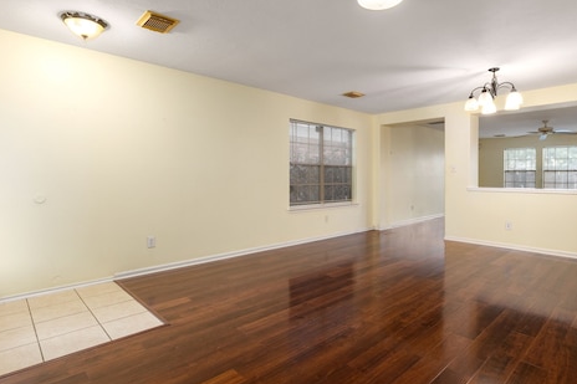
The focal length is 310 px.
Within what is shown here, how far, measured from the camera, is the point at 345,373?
6.22 ft

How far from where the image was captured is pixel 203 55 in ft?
11.3

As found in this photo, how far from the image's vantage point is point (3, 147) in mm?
3038

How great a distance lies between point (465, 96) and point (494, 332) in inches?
152

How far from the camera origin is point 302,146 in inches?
219

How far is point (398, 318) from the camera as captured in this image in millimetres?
2554

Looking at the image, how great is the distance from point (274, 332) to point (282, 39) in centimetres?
258

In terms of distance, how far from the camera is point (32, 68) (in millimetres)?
3123

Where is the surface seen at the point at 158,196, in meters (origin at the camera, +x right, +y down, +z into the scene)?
(-1.57, 0.04, 3.94)

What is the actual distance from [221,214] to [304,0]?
2976 millimetres

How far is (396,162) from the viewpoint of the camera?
698 centimetres

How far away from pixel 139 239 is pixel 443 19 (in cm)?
387

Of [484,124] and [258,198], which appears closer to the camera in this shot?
[258,198]

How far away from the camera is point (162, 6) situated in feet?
8.02

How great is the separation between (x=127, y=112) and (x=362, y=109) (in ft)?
13.8

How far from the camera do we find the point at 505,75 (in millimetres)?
3775

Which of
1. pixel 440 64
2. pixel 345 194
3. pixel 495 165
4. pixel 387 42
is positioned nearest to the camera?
pixel 387 42

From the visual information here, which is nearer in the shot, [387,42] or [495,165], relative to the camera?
[387,42]

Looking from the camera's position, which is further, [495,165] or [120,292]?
[495,165]

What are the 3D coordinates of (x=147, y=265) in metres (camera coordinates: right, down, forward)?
(-1.66, 0.85, 3.90)

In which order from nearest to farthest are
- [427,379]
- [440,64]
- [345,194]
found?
[427,379]
[440,64]
[345,194]

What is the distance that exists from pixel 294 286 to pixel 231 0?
2.70 meters

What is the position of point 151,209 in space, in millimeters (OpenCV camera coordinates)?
(-1632, 191, 3895)
